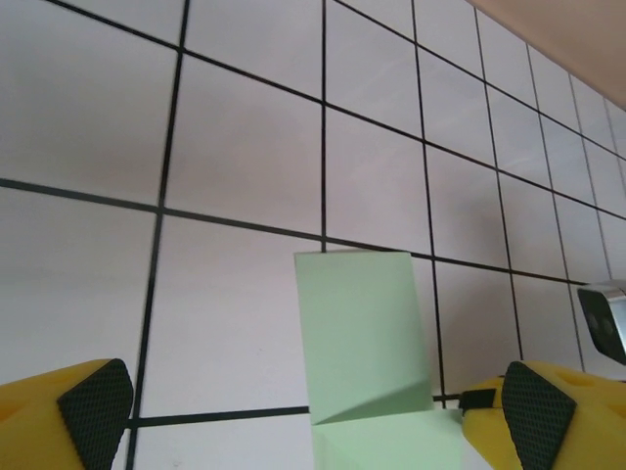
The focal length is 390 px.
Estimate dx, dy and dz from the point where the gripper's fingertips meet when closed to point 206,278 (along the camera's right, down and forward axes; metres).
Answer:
(-0.056, -0.013, 0.108)

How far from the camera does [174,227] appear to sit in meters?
0.200

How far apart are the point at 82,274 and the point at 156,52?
130mm

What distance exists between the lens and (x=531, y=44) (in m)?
0.486

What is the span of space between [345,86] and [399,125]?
56 millimetres

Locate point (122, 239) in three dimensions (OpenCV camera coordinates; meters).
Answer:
(-0.091, 0.001, 0.185)

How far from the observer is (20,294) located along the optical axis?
0.524 ft

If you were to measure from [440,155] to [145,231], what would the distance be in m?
0.248

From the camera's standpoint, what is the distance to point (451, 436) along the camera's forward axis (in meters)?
0.264

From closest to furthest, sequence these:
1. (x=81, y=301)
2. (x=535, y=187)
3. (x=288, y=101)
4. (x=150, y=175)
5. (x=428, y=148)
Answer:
(x=81, y=301), (x=150, y=175), (x=288, y=101), (x=428, y=148), (x=535, y=187)

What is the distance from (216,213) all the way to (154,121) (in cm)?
5.9

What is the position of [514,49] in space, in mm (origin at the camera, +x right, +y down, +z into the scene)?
(242, -223, 454)

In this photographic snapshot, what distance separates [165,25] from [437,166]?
0.226 m

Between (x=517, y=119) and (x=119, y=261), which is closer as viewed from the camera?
(x=119, y=261)

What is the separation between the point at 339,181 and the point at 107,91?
0.147m

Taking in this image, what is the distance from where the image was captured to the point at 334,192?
0.260 metres

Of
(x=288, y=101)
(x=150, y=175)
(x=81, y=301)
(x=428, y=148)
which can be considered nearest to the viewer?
(x=81, y=301)

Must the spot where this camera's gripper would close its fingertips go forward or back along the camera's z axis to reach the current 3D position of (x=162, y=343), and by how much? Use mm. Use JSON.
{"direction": "forward", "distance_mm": 90}

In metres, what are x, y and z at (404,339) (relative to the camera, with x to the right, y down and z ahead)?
(0.063, 0.069, 0.263)

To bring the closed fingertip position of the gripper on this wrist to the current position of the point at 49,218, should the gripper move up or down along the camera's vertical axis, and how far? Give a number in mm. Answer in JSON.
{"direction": "up", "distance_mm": 42}

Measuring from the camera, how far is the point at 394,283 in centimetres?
27.0

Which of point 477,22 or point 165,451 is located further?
point 477,22

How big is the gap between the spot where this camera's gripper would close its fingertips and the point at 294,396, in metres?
0.130

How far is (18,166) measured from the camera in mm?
170

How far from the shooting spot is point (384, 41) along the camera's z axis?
0.327 meters

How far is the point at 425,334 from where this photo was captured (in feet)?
0.900
